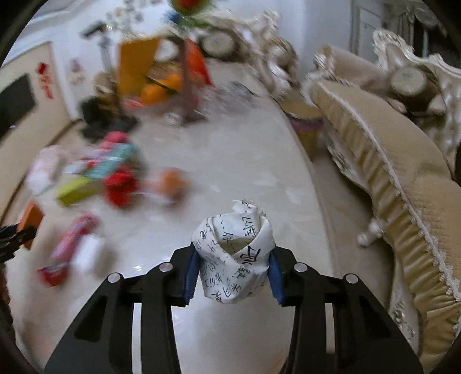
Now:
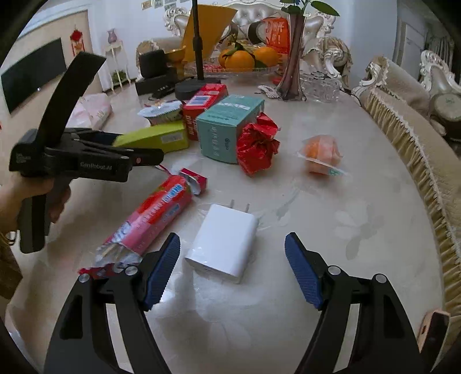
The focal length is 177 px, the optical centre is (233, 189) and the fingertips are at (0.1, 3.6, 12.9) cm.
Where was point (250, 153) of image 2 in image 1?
[112, 197]
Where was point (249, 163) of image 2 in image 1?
[116, 203]
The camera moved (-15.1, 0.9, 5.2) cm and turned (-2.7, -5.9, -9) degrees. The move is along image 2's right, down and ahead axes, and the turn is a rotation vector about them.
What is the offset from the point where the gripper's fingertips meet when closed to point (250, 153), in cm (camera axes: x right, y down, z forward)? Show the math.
In image 1: (112, 197)
Lens distortion: too large to triangulate
Depth ≈ 15.6 cm
Right of the camera = (x − centre x) × depth / focal length = (250 − 233) × 15.6 / 177 = 1.5 cm
Down from the camera = (y − centre y) × depth / focal length = (153 − 189) × 15.6 / 177 = -3.2 cm
From the fingertips = (right, down, depth) − fingertips = (1.5, -3.2, 15.6) − (0.1, 3.6, 12.9) = (1.4, -6.8, 2.7) cm
If I closed now, would that point be between the fingertips? no
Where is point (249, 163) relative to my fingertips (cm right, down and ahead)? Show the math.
In image 1: (116, 203)
Lens distortion: too large to triangulate
Depth ≈ 16.2 cm
Right of the camera = (x − centre x) × depth / focal length = (249 − 233) × 16.2 / 177 = 1.5 cm
Down from the camera = (y − centre y) × depth / focal length = (163 − 189) × 16.2 / 177 = -2.4 cm
From the fingertips = (right, down, depth) − fingertips = (1.5, -2.4, 16.2) − (0.1, 3.6, 12.9) = (1.4, -6.0, 3.3) cm
If I closed now, would that point be between the fingertips? no
